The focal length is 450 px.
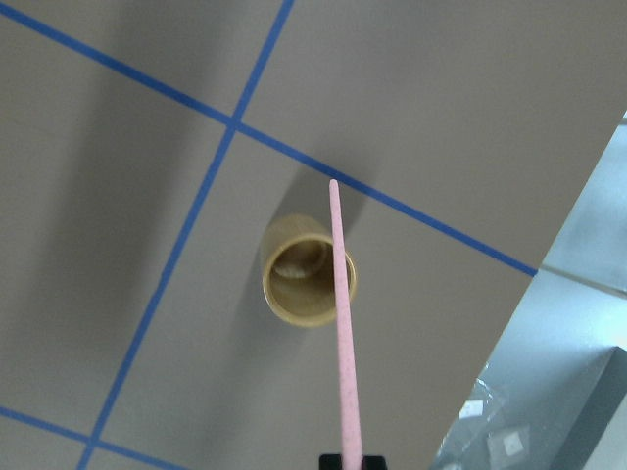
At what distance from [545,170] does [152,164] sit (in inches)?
17.58

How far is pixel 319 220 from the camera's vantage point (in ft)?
1.680

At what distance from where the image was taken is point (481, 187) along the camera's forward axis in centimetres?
52.9

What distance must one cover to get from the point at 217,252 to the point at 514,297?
0.368 metres

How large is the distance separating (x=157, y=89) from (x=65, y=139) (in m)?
0.106

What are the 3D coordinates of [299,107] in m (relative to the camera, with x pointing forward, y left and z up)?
(0.483, 0.016, 0.135)

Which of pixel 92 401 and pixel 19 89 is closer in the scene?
pixel 19 89

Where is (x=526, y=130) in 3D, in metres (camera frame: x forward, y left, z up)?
(0.521, -0.244, 0.119)

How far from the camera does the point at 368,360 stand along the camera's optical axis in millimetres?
557

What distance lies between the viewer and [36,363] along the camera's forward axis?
0.504m

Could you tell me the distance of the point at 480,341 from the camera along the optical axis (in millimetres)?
571

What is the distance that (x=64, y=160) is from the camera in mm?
464

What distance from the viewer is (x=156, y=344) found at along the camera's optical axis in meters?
0.518

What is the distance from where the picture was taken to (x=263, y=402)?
55.1 centimetres

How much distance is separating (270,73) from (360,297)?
270mm

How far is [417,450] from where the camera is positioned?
59.4 cm

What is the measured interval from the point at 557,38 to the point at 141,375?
0.607 m

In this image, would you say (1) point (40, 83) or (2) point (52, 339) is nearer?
(1) point (40, 83)

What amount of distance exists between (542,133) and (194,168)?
0.397m

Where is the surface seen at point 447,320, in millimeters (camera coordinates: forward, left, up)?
(559, -164, -108)
